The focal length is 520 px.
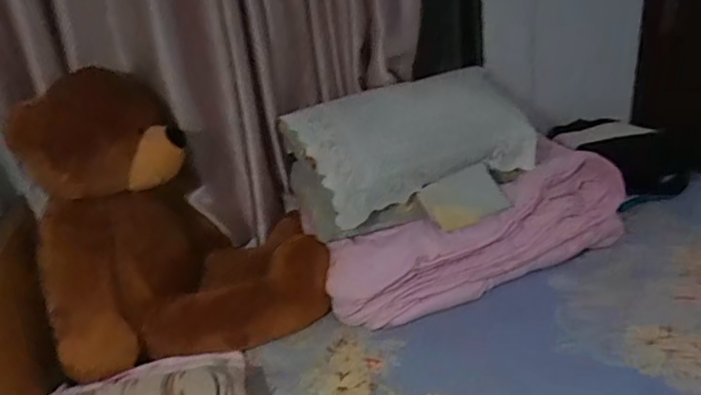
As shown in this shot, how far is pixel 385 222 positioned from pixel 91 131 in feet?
2.37

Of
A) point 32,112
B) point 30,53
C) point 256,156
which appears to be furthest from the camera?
point 256,156

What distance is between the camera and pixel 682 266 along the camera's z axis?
132.1cm

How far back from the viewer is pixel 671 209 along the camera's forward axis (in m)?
1.52

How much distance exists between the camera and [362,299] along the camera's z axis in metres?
1.26

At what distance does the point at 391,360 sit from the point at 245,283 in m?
0.40

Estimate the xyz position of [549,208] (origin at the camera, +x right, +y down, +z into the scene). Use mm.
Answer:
(517, 30, 1344)

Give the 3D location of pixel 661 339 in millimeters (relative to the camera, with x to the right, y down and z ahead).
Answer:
(676, 308, 1126)

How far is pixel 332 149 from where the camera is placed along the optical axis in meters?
1.24

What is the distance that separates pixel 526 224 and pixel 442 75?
1.671 ft

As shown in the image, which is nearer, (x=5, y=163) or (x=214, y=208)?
(x=5, y=163)

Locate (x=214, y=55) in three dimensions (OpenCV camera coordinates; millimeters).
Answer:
(-361, -376, 1373)

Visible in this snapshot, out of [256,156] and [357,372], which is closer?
[357,372]

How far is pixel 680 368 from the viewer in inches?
41.56

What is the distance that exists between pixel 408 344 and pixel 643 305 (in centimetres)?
56.1

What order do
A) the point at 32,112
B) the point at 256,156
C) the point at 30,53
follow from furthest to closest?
the point at 256,156 → the point at 30,53 → the point at 32,112

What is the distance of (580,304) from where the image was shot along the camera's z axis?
1.24m

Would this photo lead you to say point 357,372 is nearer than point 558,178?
Yes

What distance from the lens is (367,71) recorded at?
148.1 centimetres

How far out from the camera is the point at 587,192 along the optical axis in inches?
54.60

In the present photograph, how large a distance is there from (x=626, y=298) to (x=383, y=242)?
598 millimetres

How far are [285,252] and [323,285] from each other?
123 millimetres

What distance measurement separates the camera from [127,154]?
1.21 meters
